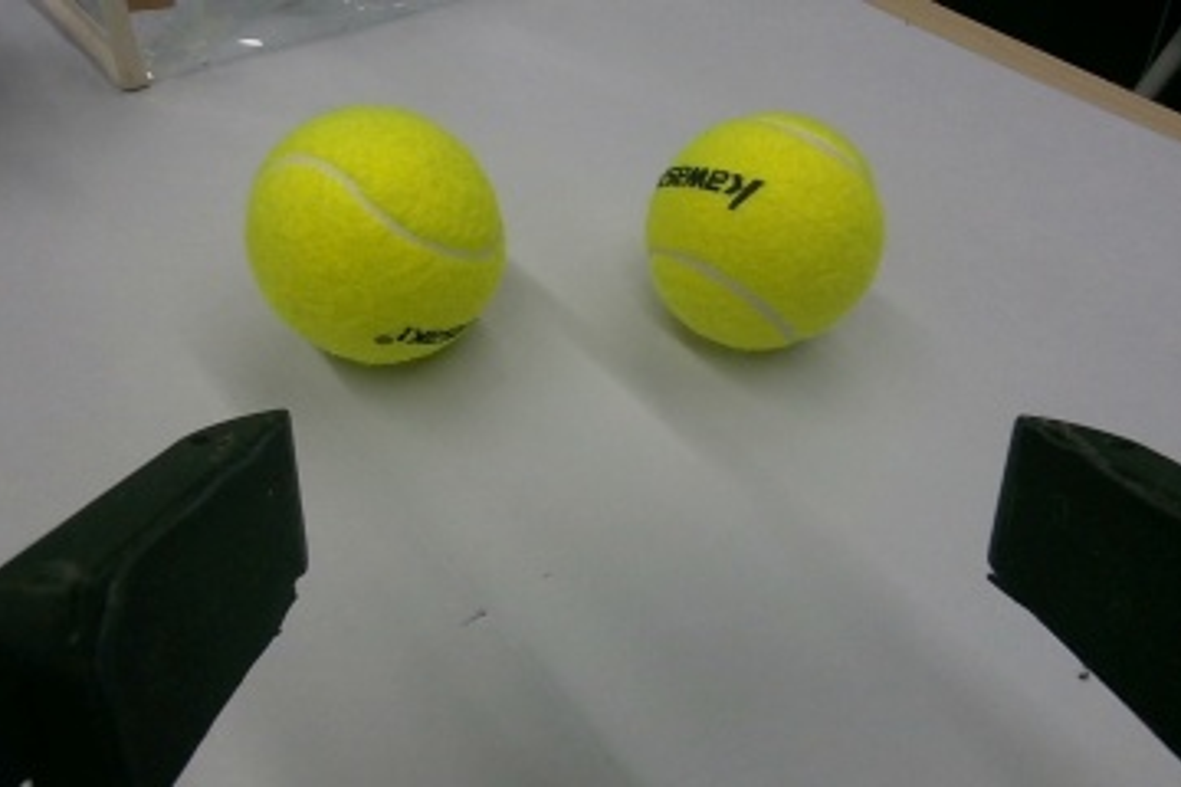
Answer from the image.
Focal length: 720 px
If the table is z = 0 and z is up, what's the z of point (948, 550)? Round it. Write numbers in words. zero centimetres
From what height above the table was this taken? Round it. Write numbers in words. sixteen centimetres
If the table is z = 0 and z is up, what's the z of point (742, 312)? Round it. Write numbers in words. three centimetres
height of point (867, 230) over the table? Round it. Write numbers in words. five centimetres
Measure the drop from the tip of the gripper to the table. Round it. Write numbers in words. seven centimetres
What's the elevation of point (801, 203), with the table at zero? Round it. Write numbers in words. six centimetres
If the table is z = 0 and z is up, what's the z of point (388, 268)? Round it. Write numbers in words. five centimetres
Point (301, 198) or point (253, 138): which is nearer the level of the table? point (253, 138)
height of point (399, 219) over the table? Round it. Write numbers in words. six centimetres
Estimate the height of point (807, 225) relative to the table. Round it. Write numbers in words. six centimetres
